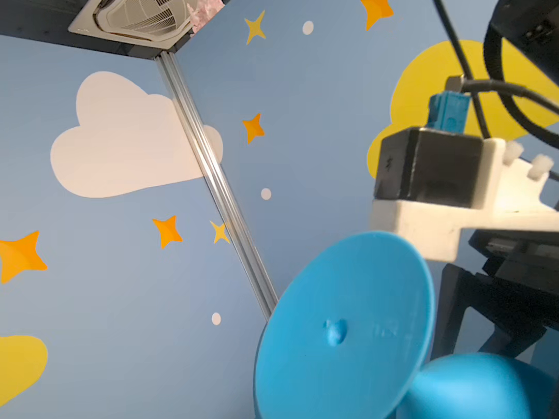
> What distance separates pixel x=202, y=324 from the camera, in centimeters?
Roughly 65.9 centimeters.
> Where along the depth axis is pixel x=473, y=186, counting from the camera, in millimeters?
Estimated at 134 millimeters.
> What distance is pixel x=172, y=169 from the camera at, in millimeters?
Close to 726 millimeters.
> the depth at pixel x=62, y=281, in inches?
It's 19.1 inches away.
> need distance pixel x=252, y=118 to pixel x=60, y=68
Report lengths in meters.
Roughly 0.337 meters.
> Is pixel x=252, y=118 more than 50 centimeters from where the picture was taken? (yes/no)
Yes
